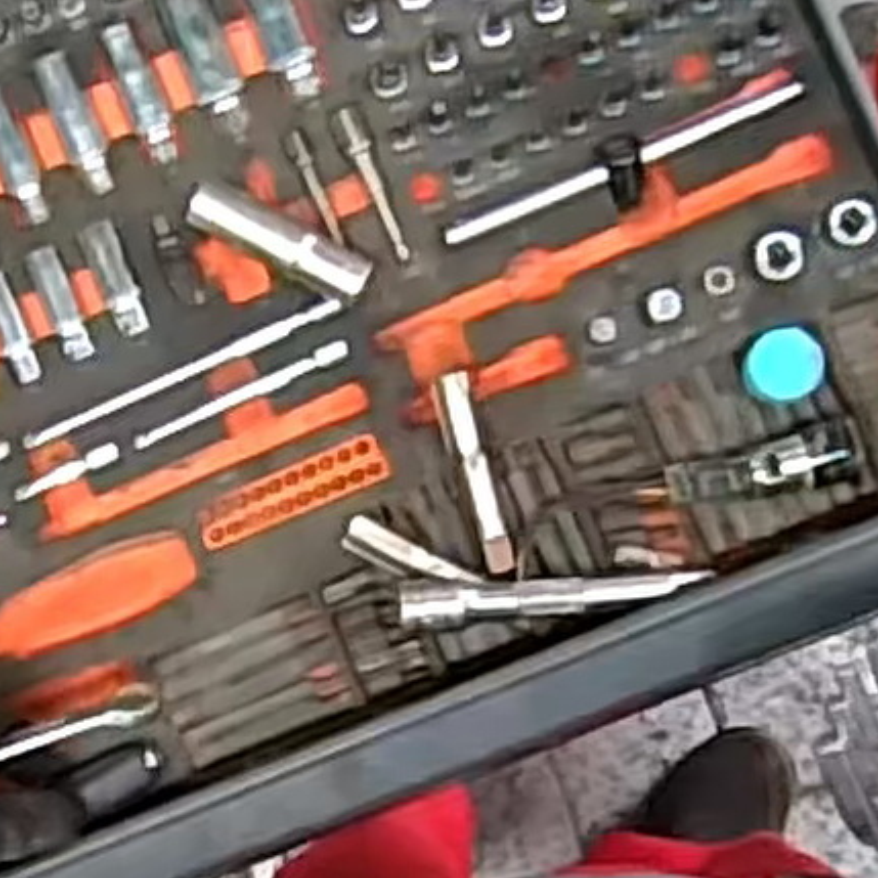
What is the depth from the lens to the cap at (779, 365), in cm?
60.0
